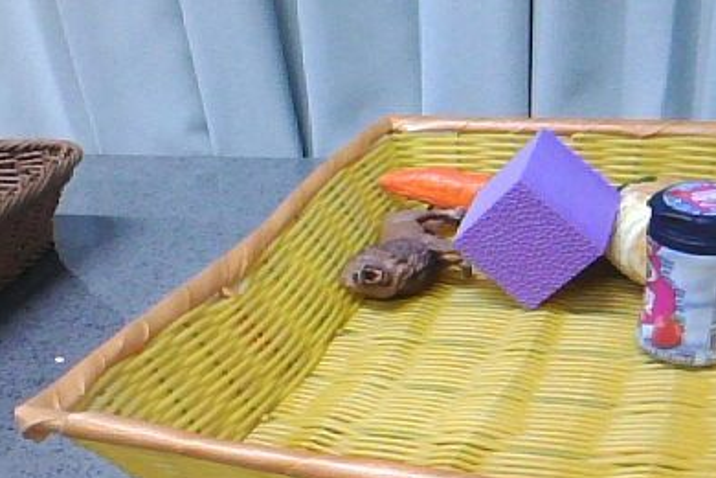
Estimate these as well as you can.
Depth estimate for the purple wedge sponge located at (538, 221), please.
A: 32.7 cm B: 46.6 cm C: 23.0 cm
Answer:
B
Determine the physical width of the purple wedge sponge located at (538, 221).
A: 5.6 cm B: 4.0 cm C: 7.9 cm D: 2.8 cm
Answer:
C
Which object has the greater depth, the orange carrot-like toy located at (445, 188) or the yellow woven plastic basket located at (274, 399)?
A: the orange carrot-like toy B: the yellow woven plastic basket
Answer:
A
